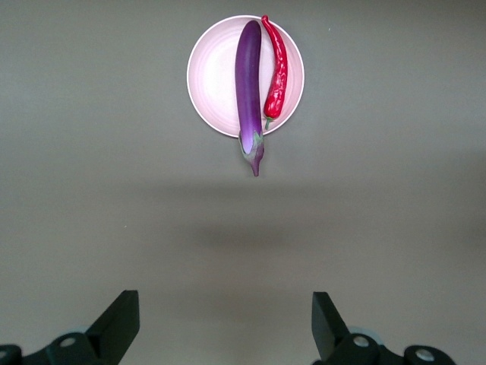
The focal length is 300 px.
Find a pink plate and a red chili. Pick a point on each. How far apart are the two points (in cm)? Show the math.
Pink plate: pixel (213, 84), depth: about 51.2 cm
Red chili: pixel (277, 71), depth: about 48.3 cm
Gap across the image: about 11.0 cm
Depth gap = 51.2 - 48.3 = 2.9 cm
Straight-line distance = sqrt(gap across the image^2 + depth gap^2) = sqrt(11.0^2 + 2.9^2) = 11.4 cm
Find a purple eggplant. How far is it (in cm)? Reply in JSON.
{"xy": [249, 84], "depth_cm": 47.0}
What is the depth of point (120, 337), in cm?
12.8
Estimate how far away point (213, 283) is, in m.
0.58
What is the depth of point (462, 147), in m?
0.53
